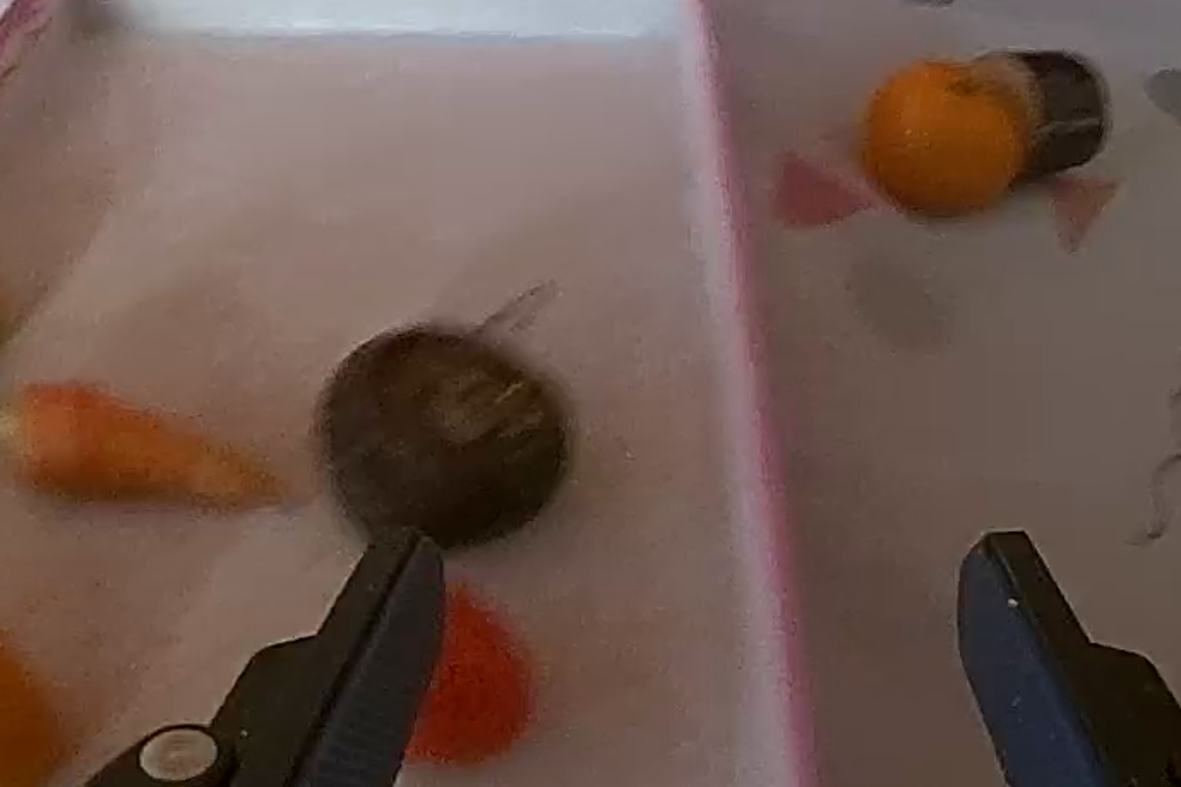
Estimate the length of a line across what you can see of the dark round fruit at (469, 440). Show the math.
Real size ≈ 4.5 cm
Edges: (315, 415), (569, 457)
Size in the image = sqrt((569 - 315)^2 + (457 - 415)^2) = 257 px
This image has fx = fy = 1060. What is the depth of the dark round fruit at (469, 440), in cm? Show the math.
Depth = focal length * real size / size in the image = 1060 * 4.5 / 257 = 18.6 cm
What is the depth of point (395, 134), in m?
0.253
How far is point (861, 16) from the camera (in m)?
0.317
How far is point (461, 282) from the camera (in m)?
0.223
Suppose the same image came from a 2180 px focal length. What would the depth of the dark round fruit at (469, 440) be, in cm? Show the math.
Depth = focal length * real size / size in the image = 2180 * 4.5 / 257 = 38.2 cm
